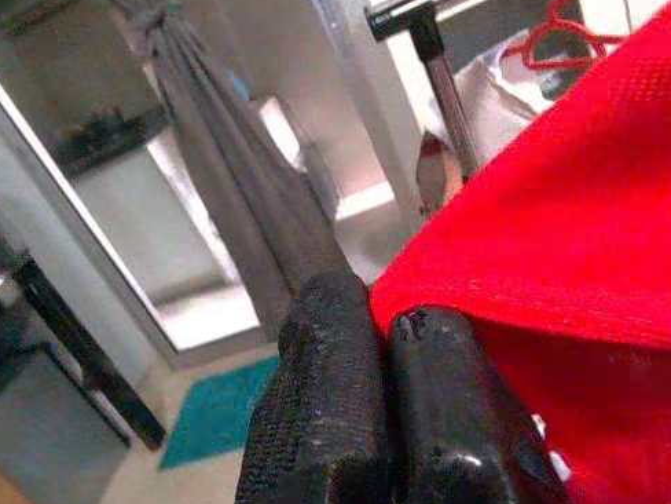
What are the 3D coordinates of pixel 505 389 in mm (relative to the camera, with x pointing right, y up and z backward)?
(21, -17, -69)

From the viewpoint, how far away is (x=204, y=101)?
3.778 feet

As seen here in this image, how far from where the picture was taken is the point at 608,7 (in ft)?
2.86

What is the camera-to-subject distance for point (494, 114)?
55.6 cm

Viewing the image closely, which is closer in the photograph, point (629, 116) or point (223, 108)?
point (629, 116)

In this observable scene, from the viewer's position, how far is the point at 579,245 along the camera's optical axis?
0.09 metres

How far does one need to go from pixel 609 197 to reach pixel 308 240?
1.17 metres

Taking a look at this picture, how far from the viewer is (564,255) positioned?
0.279 ft

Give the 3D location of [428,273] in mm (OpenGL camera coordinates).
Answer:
(14, -3, -85)

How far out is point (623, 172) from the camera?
82 millimetres

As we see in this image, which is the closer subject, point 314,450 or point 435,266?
point 314,450

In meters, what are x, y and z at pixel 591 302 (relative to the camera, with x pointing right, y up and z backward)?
(0.036, -0.007, -0.079)

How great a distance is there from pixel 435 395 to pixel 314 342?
0.02 metres

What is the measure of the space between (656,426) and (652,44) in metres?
0.06

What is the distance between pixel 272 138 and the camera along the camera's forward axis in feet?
4.21

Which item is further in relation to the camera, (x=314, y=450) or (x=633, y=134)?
(x=633, y=134)

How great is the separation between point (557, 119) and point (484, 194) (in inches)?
0.60

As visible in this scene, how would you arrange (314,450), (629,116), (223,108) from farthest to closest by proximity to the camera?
(223,108) > (629,116) > (314,450)

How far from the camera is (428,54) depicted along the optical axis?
476mm

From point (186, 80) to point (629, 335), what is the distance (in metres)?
1.19

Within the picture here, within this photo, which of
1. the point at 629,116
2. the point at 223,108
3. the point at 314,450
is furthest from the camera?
the point at 223,108

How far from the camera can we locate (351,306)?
77 mm

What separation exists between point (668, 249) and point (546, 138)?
24 mm
